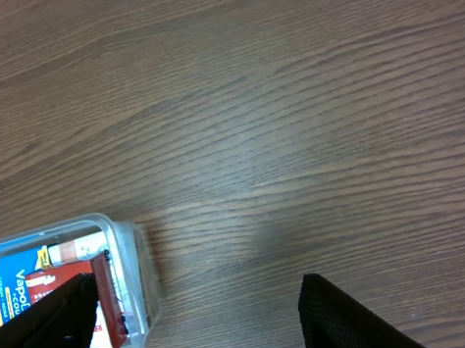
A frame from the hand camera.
Query: Which way should I jog the tool to line it up with the red box at (110, 314), left or right?
(A) left
(B) right
Result: (A) left
Query: how much further does the gripper need to advance to be level with the red box at (110, 314)
(A) 2.9 inches
(B) 5.3 inches
Result: (B) 5.3 inches
